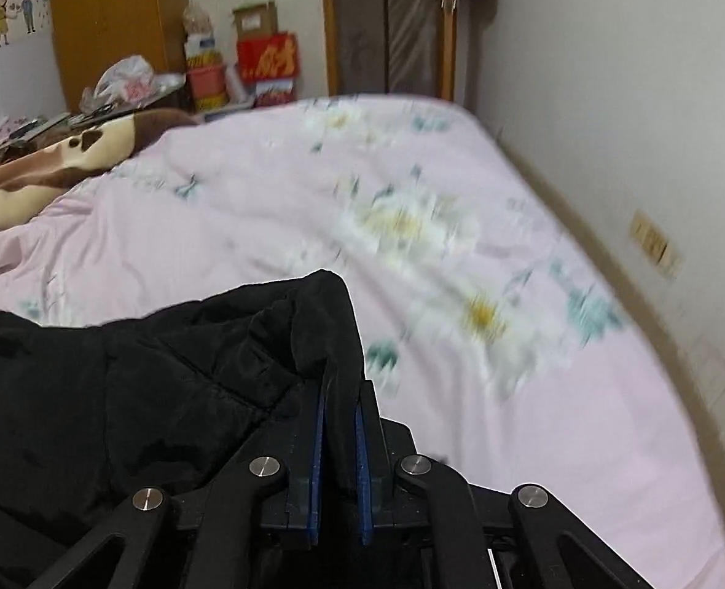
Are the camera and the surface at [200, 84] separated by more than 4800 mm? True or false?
false

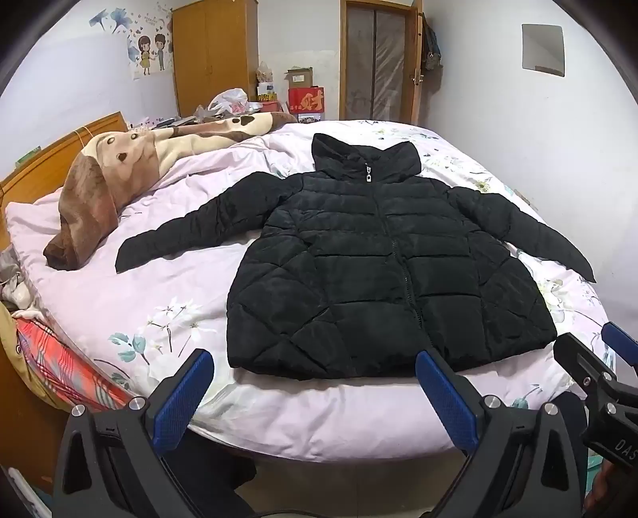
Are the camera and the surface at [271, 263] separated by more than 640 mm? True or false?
false

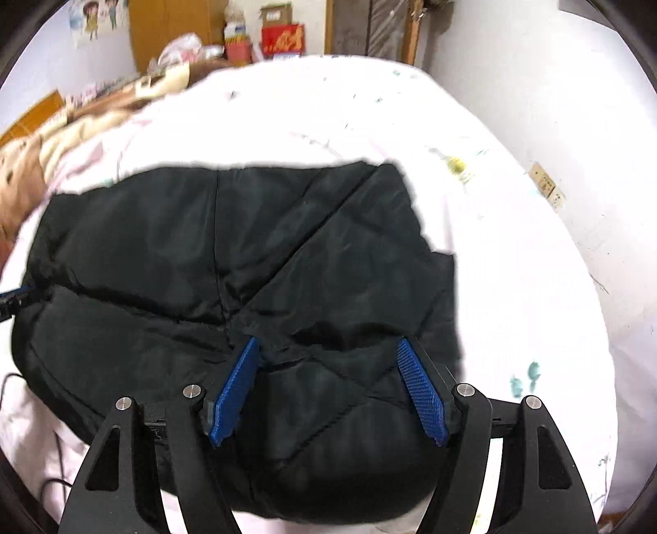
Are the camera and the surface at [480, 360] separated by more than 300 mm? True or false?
false

